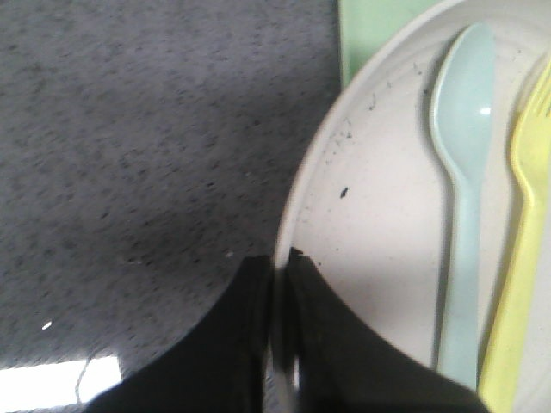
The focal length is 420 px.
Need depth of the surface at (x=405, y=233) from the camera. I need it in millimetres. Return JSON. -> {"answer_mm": 164}
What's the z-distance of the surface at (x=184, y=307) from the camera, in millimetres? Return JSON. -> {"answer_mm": 236}
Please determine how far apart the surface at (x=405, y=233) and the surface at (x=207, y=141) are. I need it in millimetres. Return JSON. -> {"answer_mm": 136}
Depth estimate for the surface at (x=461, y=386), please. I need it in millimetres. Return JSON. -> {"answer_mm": 62}
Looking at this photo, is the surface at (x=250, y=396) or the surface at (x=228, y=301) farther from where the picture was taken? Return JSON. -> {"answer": "surface at (x=228, y=301)"}
